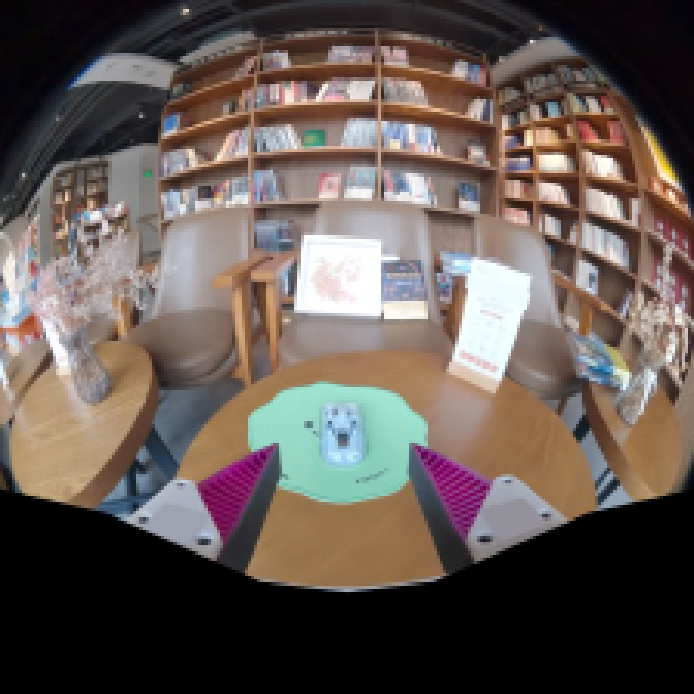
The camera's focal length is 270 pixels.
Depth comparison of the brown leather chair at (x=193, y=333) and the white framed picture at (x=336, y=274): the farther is the white framed picture.
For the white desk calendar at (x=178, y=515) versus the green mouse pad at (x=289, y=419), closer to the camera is the white desk calendar.
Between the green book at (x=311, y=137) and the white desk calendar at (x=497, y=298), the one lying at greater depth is the green book.
